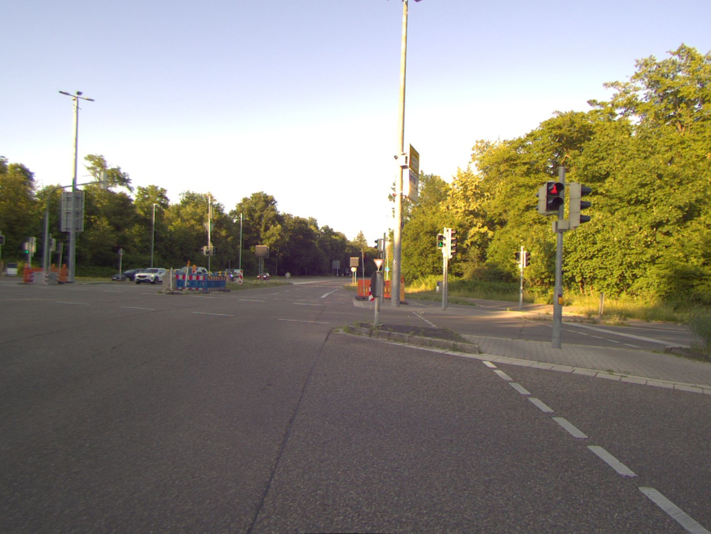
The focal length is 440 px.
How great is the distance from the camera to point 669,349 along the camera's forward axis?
339 inches

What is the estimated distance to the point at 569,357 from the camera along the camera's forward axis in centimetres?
739

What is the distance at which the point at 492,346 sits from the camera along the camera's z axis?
8303 millimetres

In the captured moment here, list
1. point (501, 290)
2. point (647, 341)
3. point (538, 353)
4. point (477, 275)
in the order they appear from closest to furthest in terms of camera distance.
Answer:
point (538, 353) → point (647, 341) → point (501, 290) → point (477, 275)

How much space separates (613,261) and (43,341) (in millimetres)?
29174

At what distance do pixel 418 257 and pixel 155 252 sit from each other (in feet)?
132

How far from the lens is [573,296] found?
27.5 meters

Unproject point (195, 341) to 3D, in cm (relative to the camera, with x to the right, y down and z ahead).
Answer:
(-283, 127, 770)

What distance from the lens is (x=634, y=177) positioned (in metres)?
27.7

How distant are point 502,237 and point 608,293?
11269mm

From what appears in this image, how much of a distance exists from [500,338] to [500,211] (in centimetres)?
3813

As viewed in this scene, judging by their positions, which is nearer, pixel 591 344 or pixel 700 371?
pixel 700 371

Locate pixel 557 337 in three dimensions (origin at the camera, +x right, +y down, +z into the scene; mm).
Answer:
(4616, 1544, 10089)

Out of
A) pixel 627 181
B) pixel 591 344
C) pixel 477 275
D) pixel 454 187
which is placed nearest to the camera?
pixel 591 344

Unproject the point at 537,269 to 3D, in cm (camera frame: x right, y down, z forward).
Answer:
(1352, 16, 3285)

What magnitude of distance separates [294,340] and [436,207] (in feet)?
145

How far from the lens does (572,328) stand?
486 inches

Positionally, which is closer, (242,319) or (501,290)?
(242,319)

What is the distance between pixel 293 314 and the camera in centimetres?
1299

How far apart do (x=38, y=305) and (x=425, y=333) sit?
37.9ft

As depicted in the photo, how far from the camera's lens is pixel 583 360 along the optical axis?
7245mm

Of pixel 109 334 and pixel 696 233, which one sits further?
pixel 696 233

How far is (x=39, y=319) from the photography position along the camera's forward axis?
976cm
